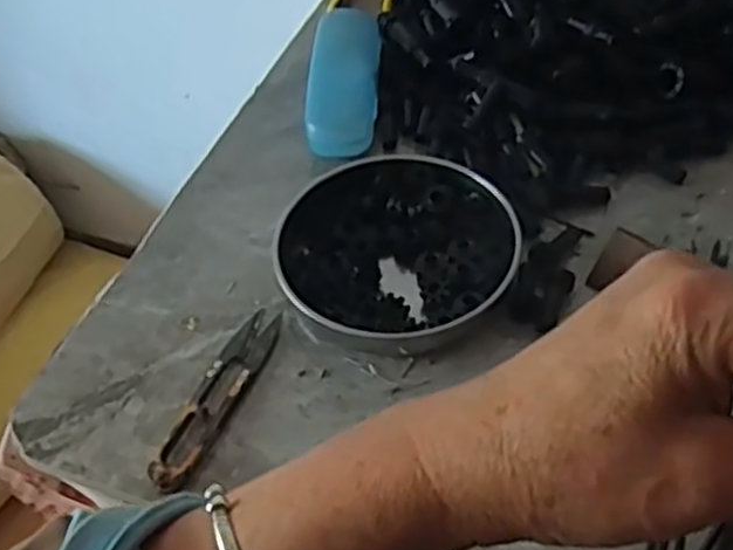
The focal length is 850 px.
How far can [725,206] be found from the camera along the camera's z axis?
530 millimetres

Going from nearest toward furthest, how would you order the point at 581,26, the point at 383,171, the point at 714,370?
the point at 714,370 → the point at 383,171 → the point at 581,26

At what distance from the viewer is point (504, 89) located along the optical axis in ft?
1.901

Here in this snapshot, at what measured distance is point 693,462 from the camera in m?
0.204

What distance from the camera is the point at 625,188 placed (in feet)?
1.785

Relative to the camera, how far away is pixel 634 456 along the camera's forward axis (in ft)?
0.677

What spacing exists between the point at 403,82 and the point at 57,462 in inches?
13.79

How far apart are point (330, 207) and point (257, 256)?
56 millimetres

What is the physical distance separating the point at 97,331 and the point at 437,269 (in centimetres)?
20.4

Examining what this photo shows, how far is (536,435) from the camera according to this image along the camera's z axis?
21.5 cm

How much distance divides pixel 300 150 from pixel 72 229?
1.014 meters

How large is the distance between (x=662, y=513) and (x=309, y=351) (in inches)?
11.49

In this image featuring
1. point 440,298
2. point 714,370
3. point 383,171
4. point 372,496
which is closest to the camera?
point 714,370

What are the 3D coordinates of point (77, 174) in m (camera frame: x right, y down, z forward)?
(-0.502, -0.174, 1.465)

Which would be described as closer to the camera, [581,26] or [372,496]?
[372,496]

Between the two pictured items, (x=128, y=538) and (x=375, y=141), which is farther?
(x=375, y=141)

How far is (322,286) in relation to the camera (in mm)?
490

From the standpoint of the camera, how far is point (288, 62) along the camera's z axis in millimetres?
666

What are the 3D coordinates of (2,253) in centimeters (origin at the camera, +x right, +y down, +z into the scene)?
(-54.9, -3.3, 127.4)

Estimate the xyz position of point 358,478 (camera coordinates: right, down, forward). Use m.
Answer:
(-0.002, 0.054, 0.228)

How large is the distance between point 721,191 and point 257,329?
1.003ft

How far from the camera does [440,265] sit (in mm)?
502
